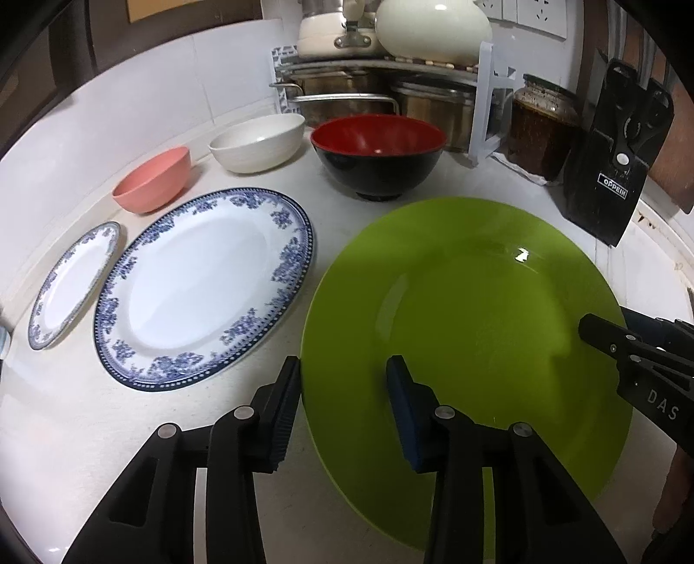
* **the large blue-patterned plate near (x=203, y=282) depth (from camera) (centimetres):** 19.2
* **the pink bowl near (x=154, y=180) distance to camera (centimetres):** 23.8
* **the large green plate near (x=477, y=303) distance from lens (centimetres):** 15.0
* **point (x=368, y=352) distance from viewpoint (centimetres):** 12.9
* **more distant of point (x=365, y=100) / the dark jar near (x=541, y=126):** point (x=365, y=100)
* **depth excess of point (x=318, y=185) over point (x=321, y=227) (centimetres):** 4.7
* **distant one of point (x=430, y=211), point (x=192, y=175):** point (x=192, y=175)
